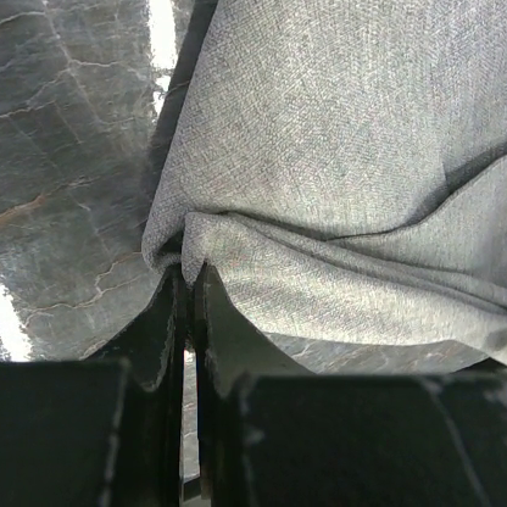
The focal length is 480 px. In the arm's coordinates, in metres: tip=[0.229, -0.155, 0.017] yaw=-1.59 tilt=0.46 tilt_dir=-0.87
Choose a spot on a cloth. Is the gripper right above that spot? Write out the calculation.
Cloth: pixel (371, 172)
Where the gripper would land: (183, 259)
Gap right in the picture ~ 0.071 m
Gap up in the picture ~ 0.017 m
Picture right, in the arm's axes = (cos(yaw), sin(yaw)) = (cos(-1.59), sin(-1.59)) = (-0.019, -1.000)
Picture up, in the arm's axes = (-sin(yaw), cos(yaw)) = (1.000, -0.019)
Move = gap right * picture right + gap up * picture up = 0.071 * (-0.019, -1.000) + 0.017 * (1.000, -0.019) = (0.016, -0.071) m
Target = tip + move = (0.229, -0.155) + (0.016, -0.071) = (0.245, -0.226) m
Length of the move = sqrt(0.016**2 + (-0.071)**2) = 0.073 m
Lined up (within 0.02 m)? 0.073 >= 0.02, so no
